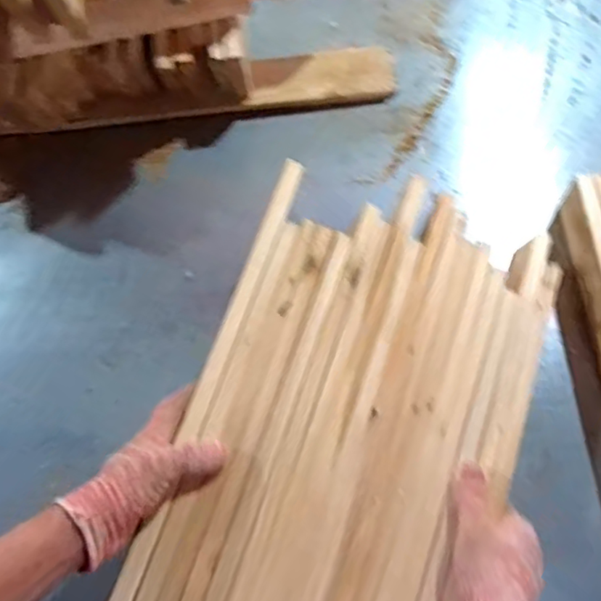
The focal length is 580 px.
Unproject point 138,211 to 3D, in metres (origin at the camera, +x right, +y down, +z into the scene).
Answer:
(-0.201, -0.116, 0.750)

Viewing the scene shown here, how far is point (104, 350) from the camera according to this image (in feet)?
2.300

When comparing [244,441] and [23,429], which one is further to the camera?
[23,429]

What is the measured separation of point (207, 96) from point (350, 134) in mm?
186

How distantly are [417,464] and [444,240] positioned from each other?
0.768 ft

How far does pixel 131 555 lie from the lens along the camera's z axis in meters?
0.538

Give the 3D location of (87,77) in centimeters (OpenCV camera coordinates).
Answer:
(-25.2, -27.1, 70.5)

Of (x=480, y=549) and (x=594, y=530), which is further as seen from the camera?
(x=594, y=530)

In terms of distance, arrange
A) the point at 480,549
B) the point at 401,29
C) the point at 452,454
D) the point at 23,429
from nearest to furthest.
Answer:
the point at 480,549, the point at 452,454, the point at 23,429, the point at 401,29

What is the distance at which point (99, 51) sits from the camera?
26.87 inches

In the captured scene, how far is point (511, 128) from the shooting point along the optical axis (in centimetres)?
73.8

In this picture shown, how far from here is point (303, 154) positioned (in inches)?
28.39

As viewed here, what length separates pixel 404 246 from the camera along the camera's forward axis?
24.25 inches

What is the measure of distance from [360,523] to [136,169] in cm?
50.6

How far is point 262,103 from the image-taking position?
29.34 inches

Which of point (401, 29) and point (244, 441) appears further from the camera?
point (401, 29)

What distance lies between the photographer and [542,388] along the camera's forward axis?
2.082 feet

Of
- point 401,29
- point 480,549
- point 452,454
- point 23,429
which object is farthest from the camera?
point 401,29

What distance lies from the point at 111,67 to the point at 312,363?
0.429 meters

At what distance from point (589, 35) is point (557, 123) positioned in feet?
0.446

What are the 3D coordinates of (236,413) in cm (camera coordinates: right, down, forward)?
(-5.8, 10.6, 57.0)

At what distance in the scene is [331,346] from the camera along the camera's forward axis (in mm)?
591

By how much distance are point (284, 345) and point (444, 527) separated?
228mm
